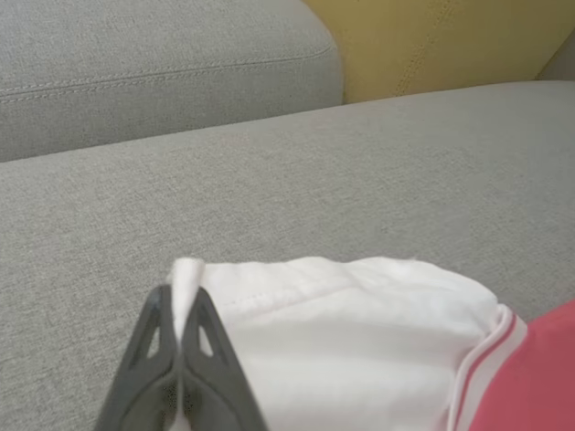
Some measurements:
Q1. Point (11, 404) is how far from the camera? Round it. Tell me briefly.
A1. Somewhere near 13 centimeters.

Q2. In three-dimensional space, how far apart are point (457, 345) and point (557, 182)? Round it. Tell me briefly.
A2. Roughly 23 centimeters.

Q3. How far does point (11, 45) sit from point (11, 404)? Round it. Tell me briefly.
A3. Somewhere around 31 centimeters.

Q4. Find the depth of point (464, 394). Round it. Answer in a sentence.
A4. It's about 17 centimeters away.

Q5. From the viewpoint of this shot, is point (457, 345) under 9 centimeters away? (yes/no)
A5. No

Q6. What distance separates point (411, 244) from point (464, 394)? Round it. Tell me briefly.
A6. Looks like 10 centimeters.

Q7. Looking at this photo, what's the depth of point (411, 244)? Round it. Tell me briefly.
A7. About 26 centimeters.

